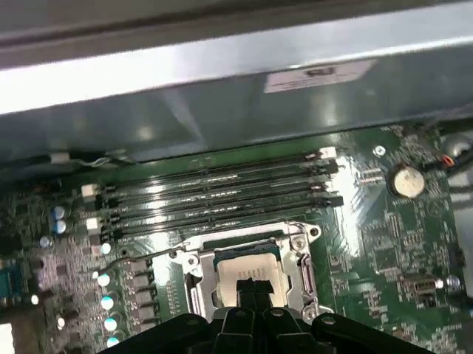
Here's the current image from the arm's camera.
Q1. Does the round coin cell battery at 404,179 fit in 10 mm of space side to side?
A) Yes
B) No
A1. B

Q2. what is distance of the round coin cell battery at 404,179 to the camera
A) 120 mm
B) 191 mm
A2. B

